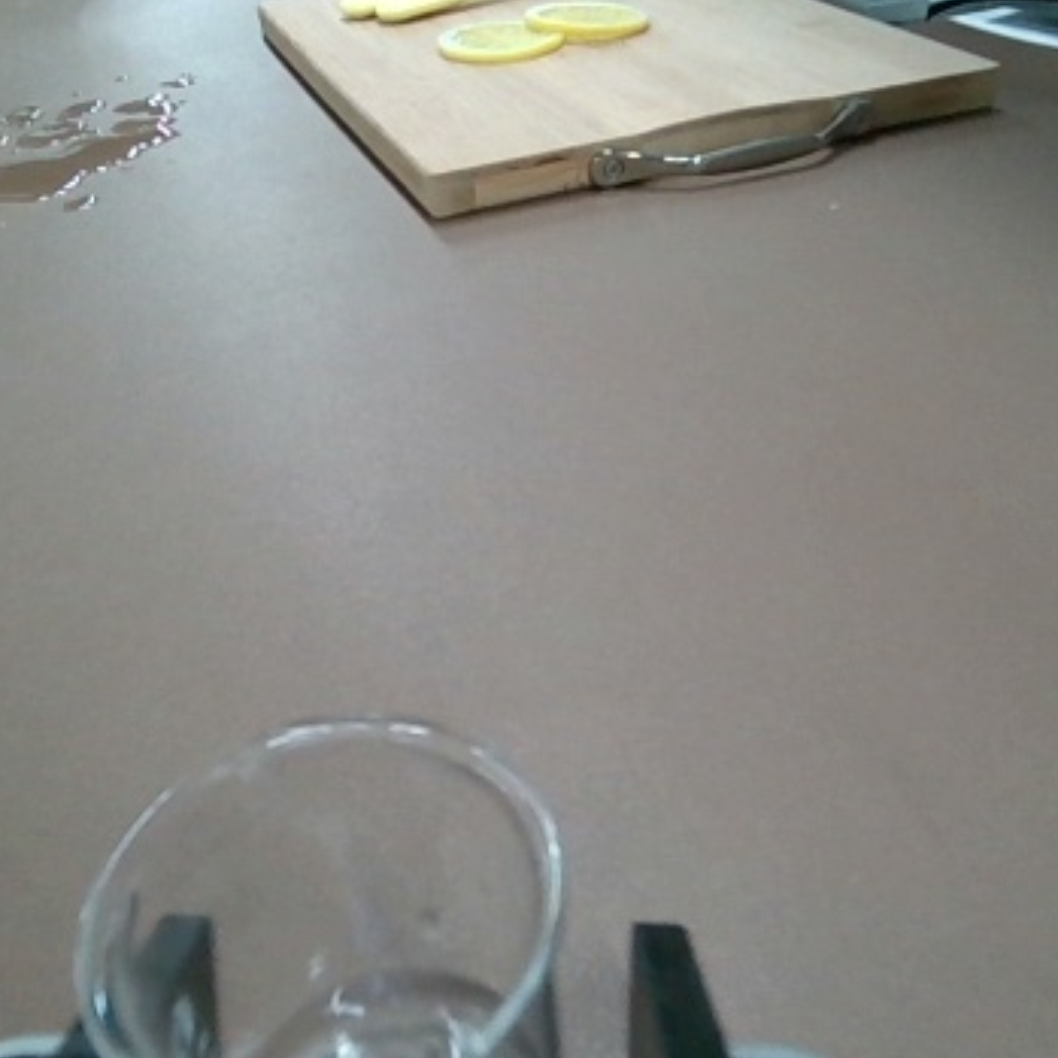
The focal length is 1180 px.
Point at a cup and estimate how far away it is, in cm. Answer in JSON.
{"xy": [316, 938], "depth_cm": 16.8}
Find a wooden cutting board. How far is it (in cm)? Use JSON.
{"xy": [741, 59], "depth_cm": 48.8}
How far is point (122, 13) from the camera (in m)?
0.736
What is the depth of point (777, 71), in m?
0.473
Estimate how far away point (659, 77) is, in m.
0.477
